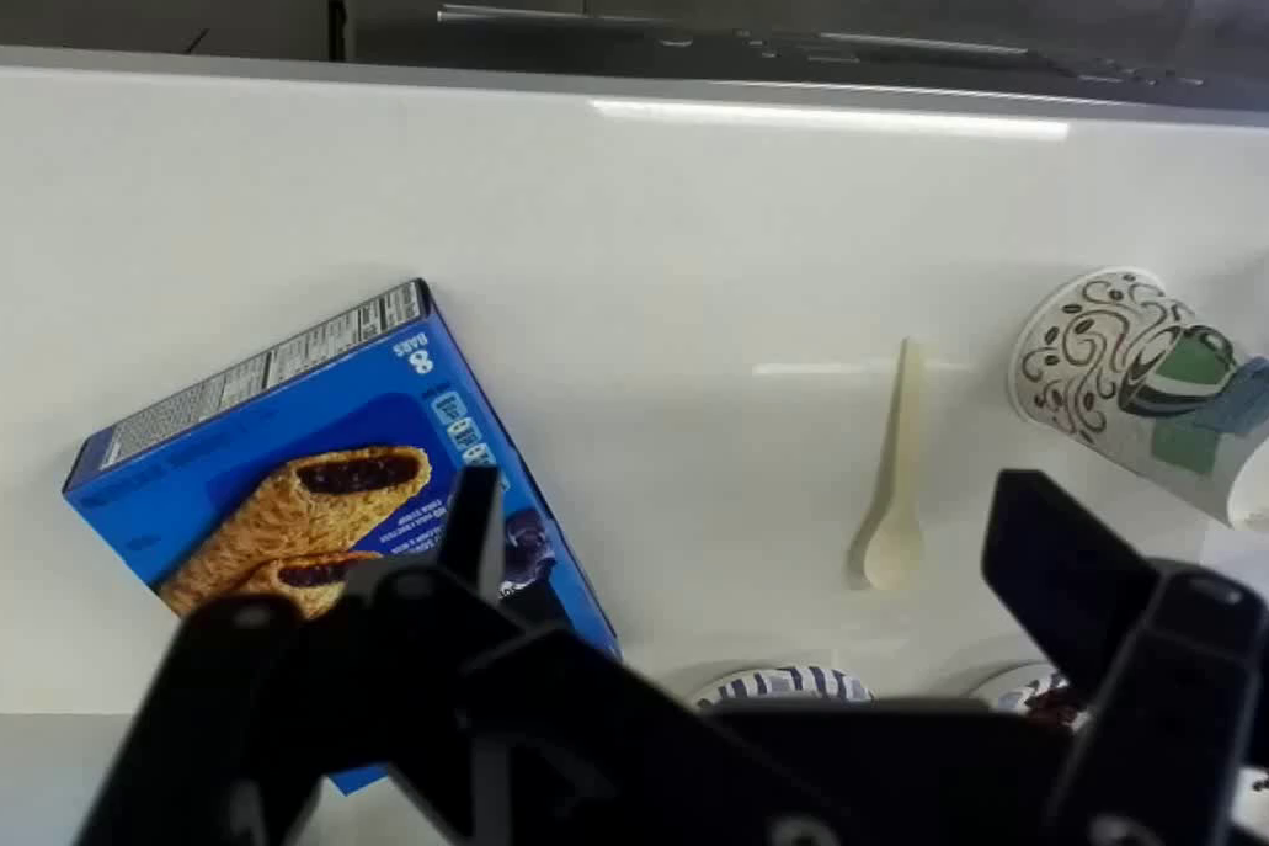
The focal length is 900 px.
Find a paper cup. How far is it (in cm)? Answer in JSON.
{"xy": [1131, 376], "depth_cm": 38.6}
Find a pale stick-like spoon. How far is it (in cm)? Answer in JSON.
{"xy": [890, 546], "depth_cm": 48.1}
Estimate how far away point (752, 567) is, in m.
0.47
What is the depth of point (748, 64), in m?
0.39
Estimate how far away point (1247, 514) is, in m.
0.37
